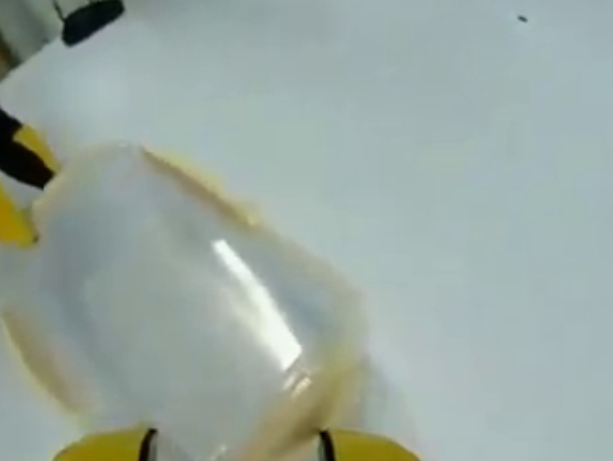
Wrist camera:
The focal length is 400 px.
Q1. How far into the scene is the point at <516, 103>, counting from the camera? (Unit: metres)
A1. The point at <516, 103> sits about 0.268 metres away.

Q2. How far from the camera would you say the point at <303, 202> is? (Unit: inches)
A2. It's about 9.8 inches away.

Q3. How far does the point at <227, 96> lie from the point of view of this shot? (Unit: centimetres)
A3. 31.6 centimetres, roughly.

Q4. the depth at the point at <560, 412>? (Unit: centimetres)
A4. It's roughly 16.3 centimetres from the lens.

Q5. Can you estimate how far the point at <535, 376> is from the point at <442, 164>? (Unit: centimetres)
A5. That's roughly 14.0 centimetres.

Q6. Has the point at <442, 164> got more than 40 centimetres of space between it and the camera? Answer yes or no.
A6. No

